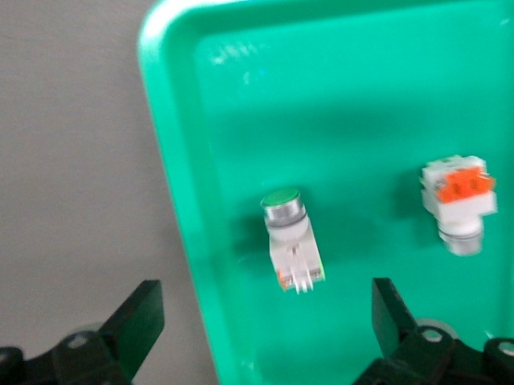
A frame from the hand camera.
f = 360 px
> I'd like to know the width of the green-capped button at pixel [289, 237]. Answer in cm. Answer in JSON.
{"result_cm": 3.0}
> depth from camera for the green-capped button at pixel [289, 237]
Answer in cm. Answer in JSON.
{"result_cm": 22.7}
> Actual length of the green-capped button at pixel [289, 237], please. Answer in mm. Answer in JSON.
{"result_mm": 67}
